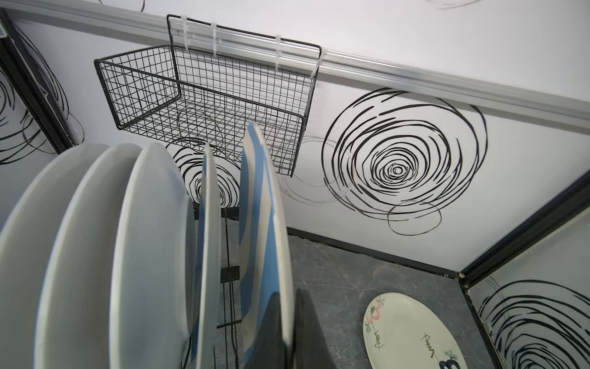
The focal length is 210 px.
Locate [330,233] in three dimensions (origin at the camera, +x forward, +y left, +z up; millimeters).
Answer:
(610, -125, -137)

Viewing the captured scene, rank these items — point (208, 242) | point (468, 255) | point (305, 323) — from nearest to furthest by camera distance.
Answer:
point (305, 323) < point (208, 242) < point (468, 255)

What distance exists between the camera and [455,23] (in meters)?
0.298

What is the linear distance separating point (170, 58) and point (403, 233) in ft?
2.122

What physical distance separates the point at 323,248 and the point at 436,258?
321 mm

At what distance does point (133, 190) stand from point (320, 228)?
0.547 m

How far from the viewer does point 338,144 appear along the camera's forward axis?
17.85 inches

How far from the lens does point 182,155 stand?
0.571 metres

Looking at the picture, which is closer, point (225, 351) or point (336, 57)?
point (336, 57)

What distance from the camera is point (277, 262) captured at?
8.2 cm

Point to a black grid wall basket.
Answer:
(207,105)

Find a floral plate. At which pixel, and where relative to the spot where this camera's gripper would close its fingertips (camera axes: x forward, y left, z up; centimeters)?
[412,332], offset (34.2, -26.4, -24.4)

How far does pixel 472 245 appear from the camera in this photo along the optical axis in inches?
20.67

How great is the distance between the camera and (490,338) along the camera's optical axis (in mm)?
496

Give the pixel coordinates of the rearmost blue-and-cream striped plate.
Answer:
[265,224]

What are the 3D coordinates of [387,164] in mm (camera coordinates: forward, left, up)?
(455, -219, 40)

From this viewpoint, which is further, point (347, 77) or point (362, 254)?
point (362, 254)

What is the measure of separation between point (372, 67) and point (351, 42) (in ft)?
0.172

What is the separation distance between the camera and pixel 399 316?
0.455m

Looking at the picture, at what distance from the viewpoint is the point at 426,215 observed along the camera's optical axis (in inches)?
19.98
